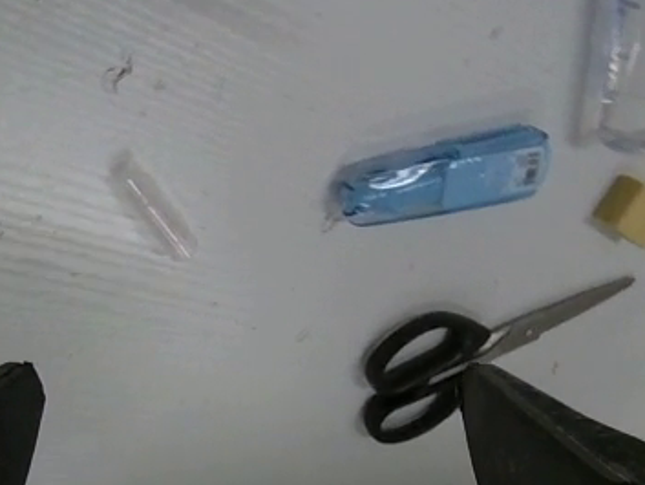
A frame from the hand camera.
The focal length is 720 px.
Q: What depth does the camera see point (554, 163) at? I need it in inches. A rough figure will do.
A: 11 inches
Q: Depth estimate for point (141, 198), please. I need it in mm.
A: 207 millimeters
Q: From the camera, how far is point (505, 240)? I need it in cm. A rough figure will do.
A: 30 centimeters
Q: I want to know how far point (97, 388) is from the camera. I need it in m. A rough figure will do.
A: 0.23 meters
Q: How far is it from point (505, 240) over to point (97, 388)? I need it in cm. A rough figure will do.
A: 17 centimeters
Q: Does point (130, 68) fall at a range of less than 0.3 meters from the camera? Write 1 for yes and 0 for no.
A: 1
